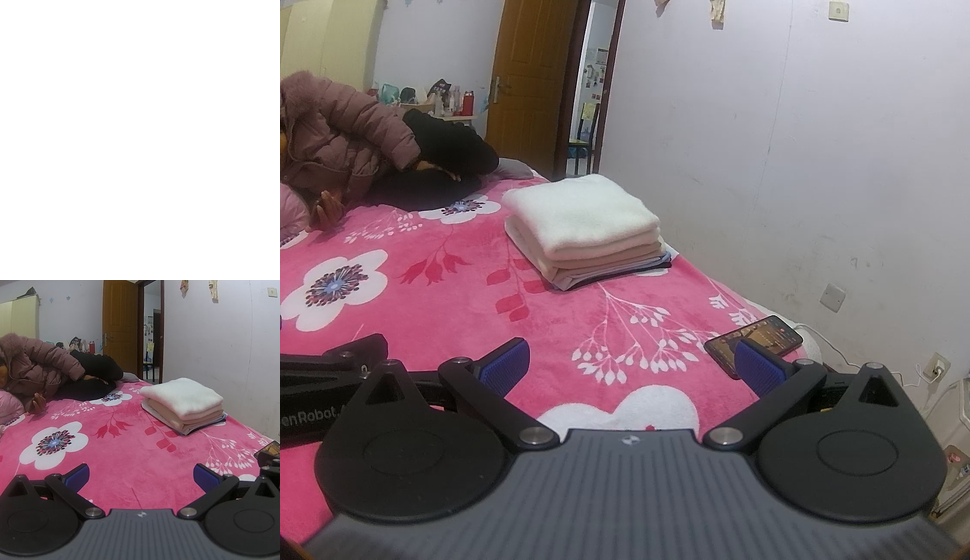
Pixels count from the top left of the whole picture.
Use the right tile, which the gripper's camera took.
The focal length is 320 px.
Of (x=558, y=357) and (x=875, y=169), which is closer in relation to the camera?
(x=558, y=357)

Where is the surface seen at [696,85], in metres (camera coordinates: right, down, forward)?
(0.318, -0.872, 1.357)

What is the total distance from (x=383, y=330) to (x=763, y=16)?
159.0cm

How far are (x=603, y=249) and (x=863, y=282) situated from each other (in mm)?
957

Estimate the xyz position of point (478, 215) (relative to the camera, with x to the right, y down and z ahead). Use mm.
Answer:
(-387, -132, 755)

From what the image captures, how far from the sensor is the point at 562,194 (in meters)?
0.591

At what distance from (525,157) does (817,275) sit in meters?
2.208

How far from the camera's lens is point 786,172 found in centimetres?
110.6

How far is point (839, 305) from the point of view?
101.3cm

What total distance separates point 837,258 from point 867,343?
34.1 cm

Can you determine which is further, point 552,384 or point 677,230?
point 677,230

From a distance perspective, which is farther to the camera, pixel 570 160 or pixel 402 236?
pixel 570 160

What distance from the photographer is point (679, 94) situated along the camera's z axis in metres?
1.447

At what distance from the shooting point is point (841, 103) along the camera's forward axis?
85.3 cm

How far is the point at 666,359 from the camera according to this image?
40.0 cm

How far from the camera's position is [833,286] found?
103.1 centimetres

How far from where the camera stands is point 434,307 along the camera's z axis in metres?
0.428

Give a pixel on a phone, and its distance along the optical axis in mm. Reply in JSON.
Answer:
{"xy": [773, 333], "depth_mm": 463}
